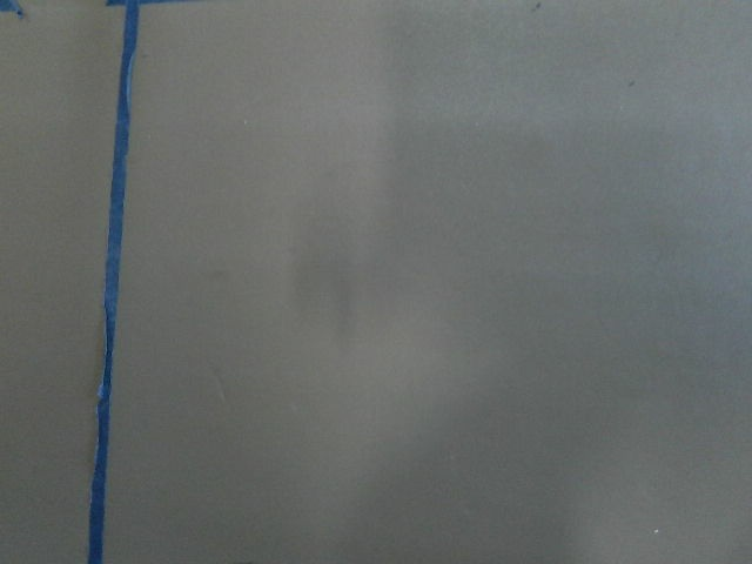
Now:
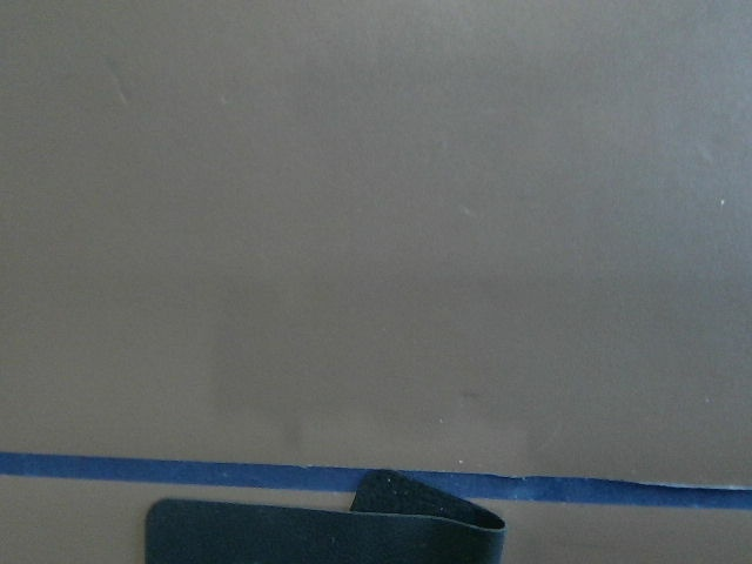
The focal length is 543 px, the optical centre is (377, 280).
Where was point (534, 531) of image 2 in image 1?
out of view
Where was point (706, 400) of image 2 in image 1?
out of view
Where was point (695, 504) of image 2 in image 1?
out of view
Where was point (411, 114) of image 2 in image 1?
[426, 429]
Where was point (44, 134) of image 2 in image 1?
[162, 408]
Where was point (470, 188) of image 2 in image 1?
[466, 489]
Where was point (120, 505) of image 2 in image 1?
out of view
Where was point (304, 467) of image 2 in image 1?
out of view
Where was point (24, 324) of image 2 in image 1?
[140, 543]
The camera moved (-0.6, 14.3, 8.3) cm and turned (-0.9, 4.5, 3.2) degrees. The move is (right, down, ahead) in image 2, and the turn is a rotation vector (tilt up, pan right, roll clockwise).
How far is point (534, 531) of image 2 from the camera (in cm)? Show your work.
Same point in image 1: out of view, so can't triangulate
Estimated depth ≈ 21.3 cm
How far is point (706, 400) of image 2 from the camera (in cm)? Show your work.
Same point in image 1: out of view, so can't triangulate
Estimated depth ≈ 20.7 cm
